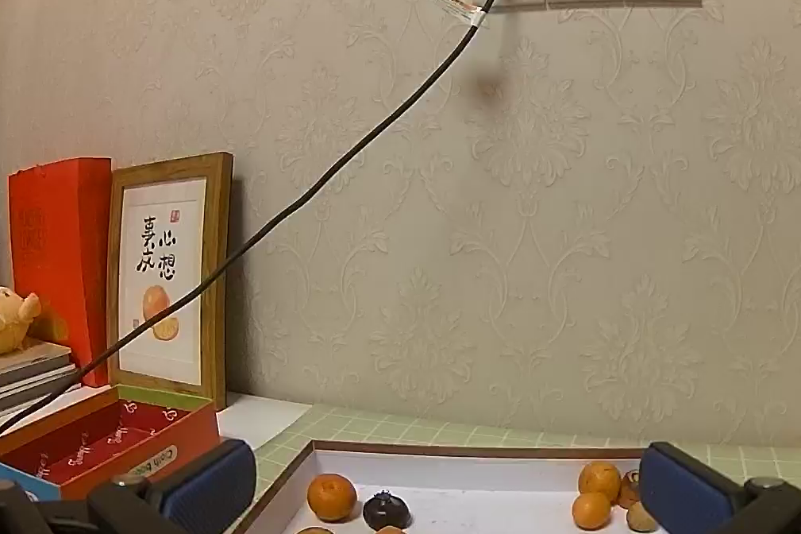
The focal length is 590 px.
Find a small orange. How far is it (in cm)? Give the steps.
Position in the image: (329, 493)
Edges: (306, 497), (356, 497)
Size in the image = 356 - 306 = 50 px
Real size ~ 4.4 cm
Distance from the camera = focal length * real size / size in the image = 590 * 4.4 / 50 = 51.9 cm
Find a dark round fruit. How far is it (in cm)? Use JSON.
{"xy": [383, 510], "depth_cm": 48.2}
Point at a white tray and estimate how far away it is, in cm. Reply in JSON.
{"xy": [493, 524], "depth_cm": 48.9}
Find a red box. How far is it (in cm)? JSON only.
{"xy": [60, 205], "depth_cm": 80.2}
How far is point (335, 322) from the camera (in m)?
0.780
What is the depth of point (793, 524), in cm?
8.1
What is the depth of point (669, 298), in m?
0.633
